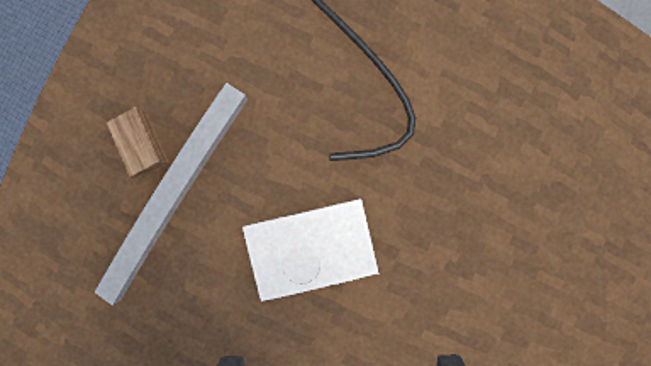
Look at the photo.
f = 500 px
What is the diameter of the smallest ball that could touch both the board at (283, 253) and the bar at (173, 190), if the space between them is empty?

2.1 inches.

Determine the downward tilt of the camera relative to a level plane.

86 deg.

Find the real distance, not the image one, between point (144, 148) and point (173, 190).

1.6 inches.

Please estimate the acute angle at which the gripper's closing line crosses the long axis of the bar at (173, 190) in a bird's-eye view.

57 deg.

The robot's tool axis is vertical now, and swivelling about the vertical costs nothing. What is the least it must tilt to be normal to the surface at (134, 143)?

0 deg.

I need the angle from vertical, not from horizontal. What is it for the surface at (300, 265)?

90 deg.

